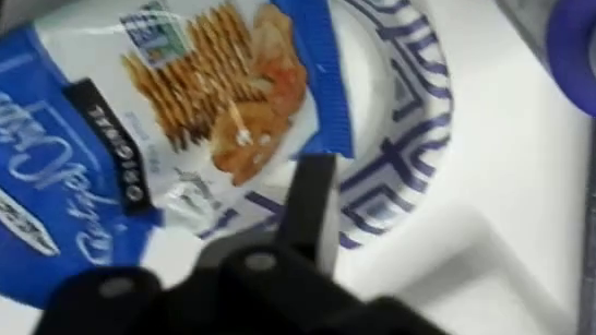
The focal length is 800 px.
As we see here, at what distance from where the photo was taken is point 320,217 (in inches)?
5.22

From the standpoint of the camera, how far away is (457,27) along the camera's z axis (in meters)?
0.365

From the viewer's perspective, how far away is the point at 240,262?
4.62 inches

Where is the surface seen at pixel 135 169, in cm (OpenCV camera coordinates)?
(-6.3, 0.0, 32.9)

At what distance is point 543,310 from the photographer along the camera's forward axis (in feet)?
1.373

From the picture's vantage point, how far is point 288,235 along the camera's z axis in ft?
0.421

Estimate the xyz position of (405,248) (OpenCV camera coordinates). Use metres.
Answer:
(0.055, 0.041, 0.410)

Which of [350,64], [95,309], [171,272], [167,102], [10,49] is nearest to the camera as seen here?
[95,309]

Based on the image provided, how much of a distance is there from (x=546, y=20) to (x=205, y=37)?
5.18 inches

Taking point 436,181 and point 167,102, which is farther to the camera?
point 436,181

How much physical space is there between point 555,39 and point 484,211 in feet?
0.585

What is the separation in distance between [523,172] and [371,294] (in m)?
0.101

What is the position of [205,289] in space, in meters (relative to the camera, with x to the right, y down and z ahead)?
(-0.013, 0.017, 0.121)

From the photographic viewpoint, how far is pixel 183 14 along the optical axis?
30.3 cm

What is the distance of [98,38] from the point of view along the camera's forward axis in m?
0.298

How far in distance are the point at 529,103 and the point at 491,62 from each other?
28 mm

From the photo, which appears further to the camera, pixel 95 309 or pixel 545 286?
pixel 545 286

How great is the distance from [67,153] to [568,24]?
0.193 m

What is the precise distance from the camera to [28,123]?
0.309 metres

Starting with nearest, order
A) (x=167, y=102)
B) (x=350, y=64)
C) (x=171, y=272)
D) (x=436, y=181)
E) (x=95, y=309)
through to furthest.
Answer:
(x=95, y=309) < (x=167, y=102) < (x=350, y=64) < (x=436, y=181) < (x=171, y=272)

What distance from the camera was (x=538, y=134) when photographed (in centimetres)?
38.2

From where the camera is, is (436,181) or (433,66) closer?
(433,66)

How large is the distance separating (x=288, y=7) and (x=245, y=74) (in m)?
0.032
